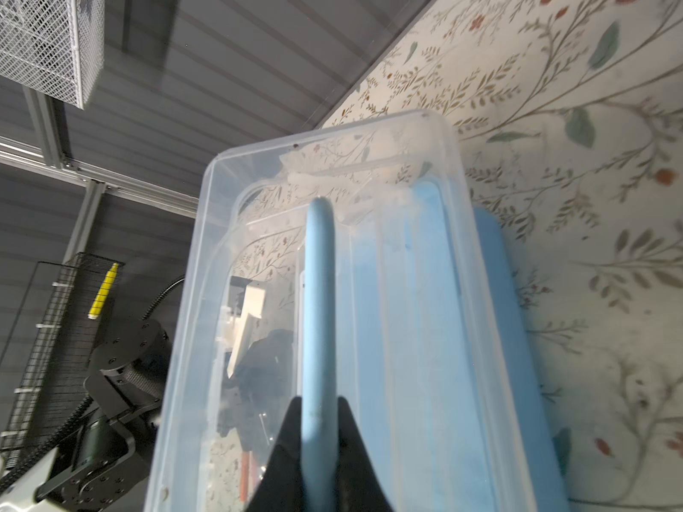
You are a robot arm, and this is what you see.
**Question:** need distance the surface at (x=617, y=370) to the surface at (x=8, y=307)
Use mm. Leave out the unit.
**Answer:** 978

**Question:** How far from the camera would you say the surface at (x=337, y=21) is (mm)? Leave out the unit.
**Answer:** 422

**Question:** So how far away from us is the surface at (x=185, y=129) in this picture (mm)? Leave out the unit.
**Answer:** 603

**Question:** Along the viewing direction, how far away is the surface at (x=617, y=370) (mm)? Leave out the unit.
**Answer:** 183

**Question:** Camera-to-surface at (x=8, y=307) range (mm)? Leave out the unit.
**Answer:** 578

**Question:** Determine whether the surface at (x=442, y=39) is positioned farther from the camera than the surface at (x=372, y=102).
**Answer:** No.

